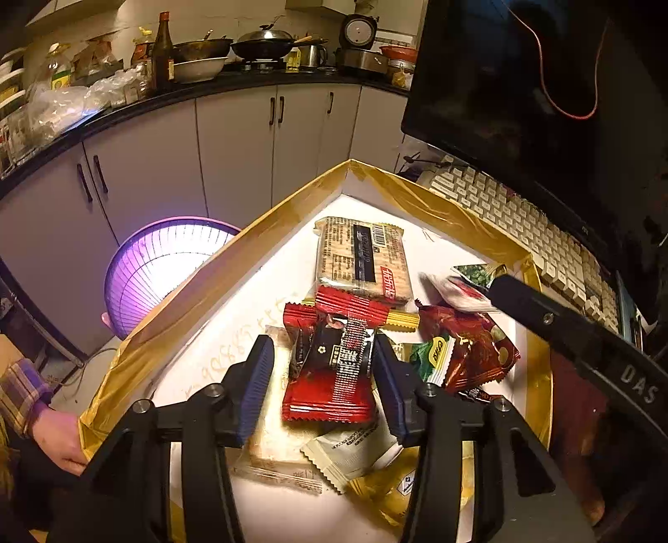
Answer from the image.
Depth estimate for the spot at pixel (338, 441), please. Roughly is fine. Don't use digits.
Ten centimetres
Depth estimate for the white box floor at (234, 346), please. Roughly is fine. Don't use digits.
Fourteen centimetres
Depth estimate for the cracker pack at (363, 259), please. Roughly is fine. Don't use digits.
Eighteen centimetres
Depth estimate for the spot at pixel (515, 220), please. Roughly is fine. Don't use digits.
Twenty-seven centimetres
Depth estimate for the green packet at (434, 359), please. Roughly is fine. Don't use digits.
Twelve centimetres
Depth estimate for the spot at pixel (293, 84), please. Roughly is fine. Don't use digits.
Eighty-nine centimetres
